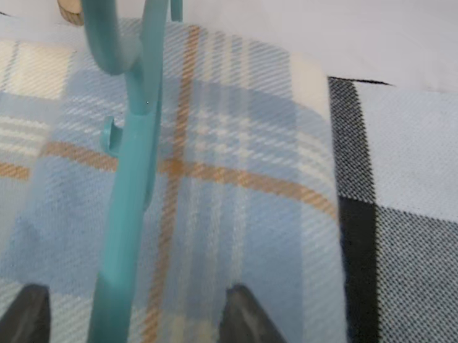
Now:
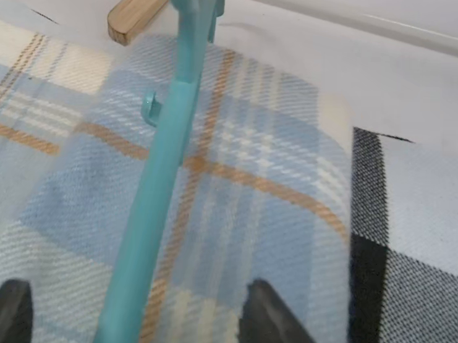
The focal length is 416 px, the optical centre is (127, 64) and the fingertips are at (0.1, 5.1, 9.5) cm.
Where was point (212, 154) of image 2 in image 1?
[189, 153]
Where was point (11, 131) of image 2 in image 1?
out of view
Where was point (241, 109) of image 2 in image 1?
[213, 93]
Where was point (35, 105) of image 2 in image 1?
out of view
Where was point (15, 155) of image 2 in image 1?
out of view
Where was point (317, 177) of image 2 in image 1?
[298, 158]
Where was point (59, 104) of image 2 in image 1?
[21, 118]
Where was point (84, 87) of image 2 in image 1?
[45, 92]
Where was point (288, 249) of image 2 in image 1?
[277, 246]
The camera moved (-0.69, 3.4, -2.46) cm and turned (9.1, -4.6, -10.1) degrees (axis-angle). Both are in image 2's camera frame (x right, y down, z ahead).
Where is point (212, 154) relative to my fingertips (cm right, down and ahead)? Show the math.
Match in image 1: (189, 153)
Lens distortion: small
Without the rotation = (189, 153) rotated by (-9.1, 4.6, 10.1) degrees = (204, 240)
Parallax in y = 240 - 154 = 86 px
Pixels from centre = 240 - 64 = 176 px
Depth = (focal length × move down - pixels from centre × move ahead) / parallax = (416 × 3.4 - 176 × (-2.46)) / 86 = (1414.4 - (-432.96)) / 86 = 1847.36 / 86 = 21.5 cm
Right of the camera ≈ 4.4 cm
Down from the camera ≈ 4.3 cm
From the fingertips = (right, down, depth) - fingertips = (4.4, 4.3, 21.5) - (0.1, 5.1, 9.5) = (4.3, -0.8, 12.0) cm
Between the fingers? no
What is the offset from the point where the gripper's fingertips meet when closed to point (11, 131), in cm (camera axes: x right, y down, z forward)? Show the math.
Match in image 1: out of view, so can't triangulate
Depth ≈ 24.8 cm
Right of the camera ≈ -6.9 cm
Down from the camera ≈ 3.7 cm
From the fingertips = (right, down, depth) - fingertips = (-6.9, 3.7, 24.8) - (0.1, 5.1, 9.5) = (-7.0, -1.4, 15.3) cm
Between the fingers? no
